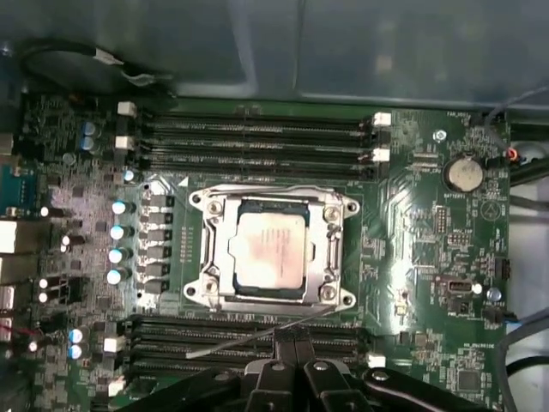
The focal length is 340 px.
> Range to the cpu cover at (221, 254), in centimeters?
Estimated at 20.0 cm.
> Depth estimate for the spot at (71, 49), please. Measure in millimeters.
Its depth is about 157 mm.
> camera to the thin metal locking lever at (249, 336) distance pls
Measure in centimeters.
I'd say 20.1 cm.
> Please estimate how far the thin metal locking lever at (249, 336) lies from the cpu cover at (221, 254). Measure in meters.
My estimate is 0.052 m.
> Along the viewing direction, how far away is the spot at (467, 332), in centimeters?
I'd estimate 20.2 cm.
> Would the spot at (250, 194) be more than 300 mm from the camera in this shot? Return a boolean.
false
